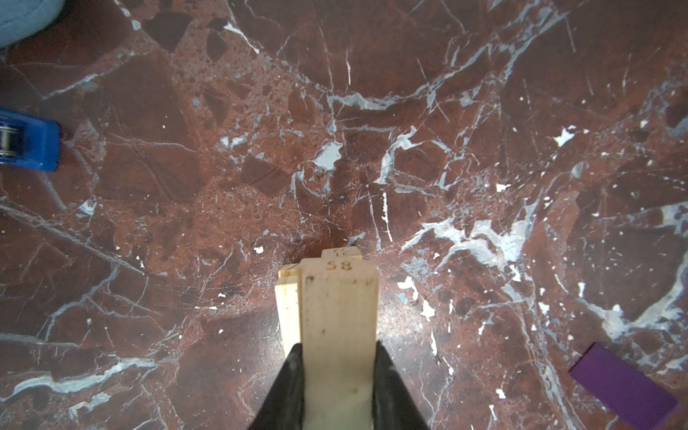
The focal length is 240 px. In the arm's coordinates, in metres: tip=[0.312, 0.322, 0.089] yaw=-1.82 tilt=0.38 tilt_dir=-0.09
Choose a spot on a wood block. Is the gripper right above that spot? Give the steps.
Wood block: at (337, 297)
Where the gripper would land: (332, 355)
Gap right in the image ≈ 0.003 m
Gap up in the image ≈ 0.026 m
Image right, in the arm's axes = (cos(yaw), sin(yaw)) = (cos(-1.82), sin(-1.82)) = (-0.247, -0.969)
Image up, in the arm's axes = (-sin(yaw), cos(yaw)) = (0.969, -0.247)
Move = gap right × image right + gap up × image up = 0.003 × (-0.247, -0.969) + 0.026 × (0.969, -0.247) = (0.024, -0.009) m
New position = tip + move = (0.312, 0.322) + (0.024, -0.009) = (0.336, 0.313) m
Length of the move = √(0.024² + (-0.009)²) = 0.026 m
Lined up (within 0.02 m)? 0.026 ≥ 0.02, so no
